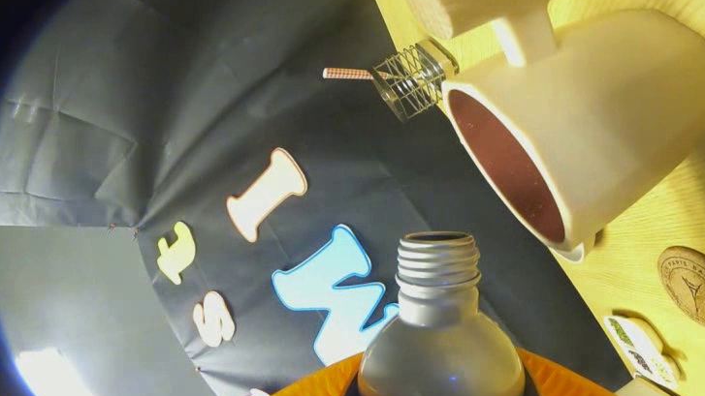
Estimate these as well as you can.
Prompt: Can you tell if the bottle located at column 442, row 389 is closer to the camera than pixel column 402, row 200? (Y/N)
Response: Y

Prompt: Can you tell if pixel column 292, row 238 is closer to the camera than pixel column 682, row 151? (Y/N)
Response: N

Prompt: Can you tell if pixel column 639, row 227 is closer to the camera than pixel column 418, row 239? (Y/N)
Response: N

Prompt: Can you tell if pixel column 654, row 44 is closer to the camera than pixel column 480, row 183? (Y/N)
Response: Y

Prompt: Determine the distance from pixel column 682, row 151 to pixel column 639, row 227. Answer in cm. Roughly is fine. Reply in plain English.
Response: About 16 cm, straight-line.

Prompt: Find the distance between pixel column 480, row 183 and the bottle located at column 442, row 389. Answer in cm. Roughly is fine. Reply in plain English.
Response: It's about 59 cm.

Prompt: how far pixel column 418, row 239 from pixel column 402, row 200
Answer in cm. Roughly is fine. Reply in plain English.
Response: About 58 cm apart.

